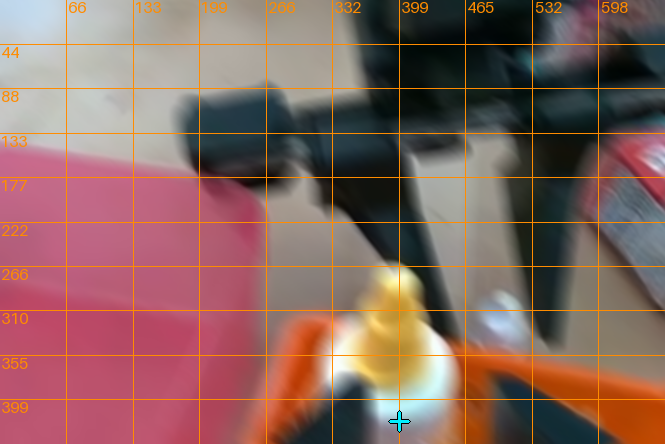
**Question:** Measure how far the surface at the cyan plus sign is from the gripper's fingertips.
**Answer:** 0.5 inches

